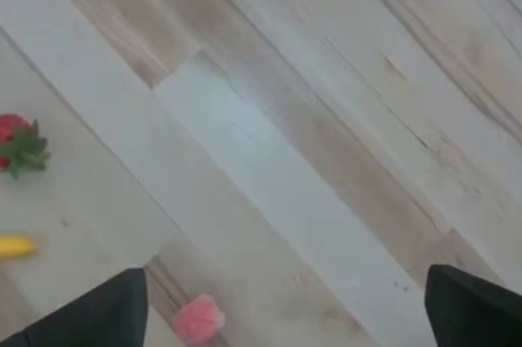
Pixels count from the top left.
Input: Should someone who says the leafy red strawberry seen at (14, 145) appears left of the gripper in the wrist camera view be corrected?
Output: no
Input: Hand placement for shoving the leafy red strawberry seen at (14, 145) away from the gripper: left or right side of it, from the camera's view?
Output: right
Input: If pixels are streamed from the bottom row upward, does the pink fruit seen at (198, 323) arrive before the leafy red strawberry seen at (14, 145)?
Output: yes
